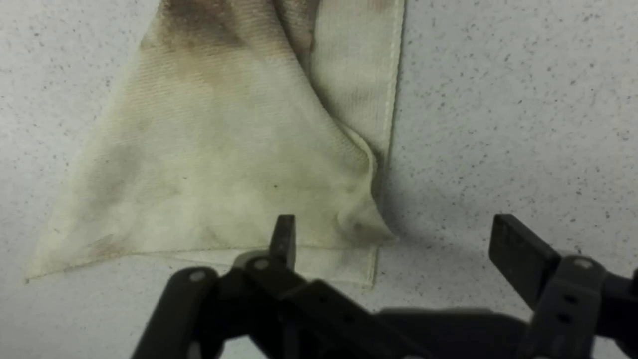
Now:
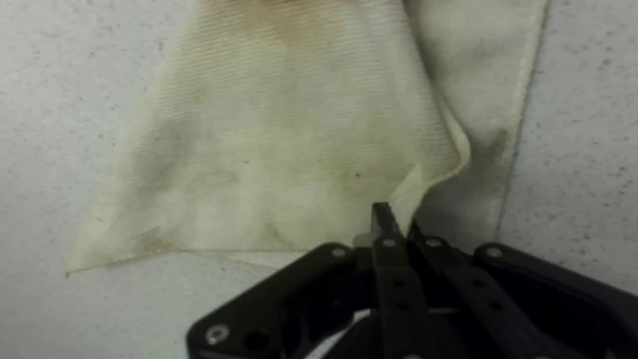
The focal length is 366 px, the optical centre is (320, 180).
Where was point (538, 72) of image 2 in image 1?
[398, 110]
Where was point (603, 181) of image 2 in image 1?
[450, 187]
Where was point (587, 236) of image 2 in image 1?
[443, 227]
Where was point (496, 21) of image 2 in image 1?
[365, 74]
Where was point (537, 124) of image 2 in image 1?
[402, 147]
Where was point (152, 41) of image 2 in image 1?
[99, 78]
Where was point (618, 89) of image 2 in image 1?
[450, 123]
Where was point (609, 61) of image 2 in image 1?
[444, 103]
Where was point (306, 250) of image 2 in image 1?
[240, 248]
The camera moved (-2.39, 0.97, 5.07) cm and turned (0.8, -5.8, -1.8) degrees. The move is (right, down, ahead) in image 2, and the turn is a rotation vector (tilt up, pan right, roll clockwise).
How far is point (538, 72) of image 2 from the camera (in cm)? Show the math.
Match in image 1: (398, 110)
Lens distortion: small
Corrected for the turn = (398, 110) rotated by (-0.8, 5.8, 1.8) degrees = (440, 117)
Disparity in x = 440 − 538 = -98 px
Pixels from centre = 440 − 320 = 120 px
Depth = (focal length × move right − pixels from centre × move ahead) ÷ disparity = (366 × (-2.39) − 120 × 5.07) ÷ (-98) = (-874.74 − 608.4) ÷ (-98) = -1483.14 ÷ (-98) = 15.1 cm
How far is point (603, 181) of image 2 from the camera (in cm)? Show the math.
Match in image 1: (450, 187)
Lens distortion: small
Corrected for the turn = (450, 187) rotated by (-0.8, 5.8, 1.8) degrees = (493, 197)
Disparity in x = 493 − 603 = -110 px
Pixels from centre = 493 − 320 = 173 px
Depth = (focal length × move right − pixels from centre × move ahead) ÷ disparity = (366 × (-2.39) − 173 × 5.07) ÷ (-110) = (-874.74 − 877.11) ÷ (-110) = -1751.85 ÷ (-110) = 15.9 cm
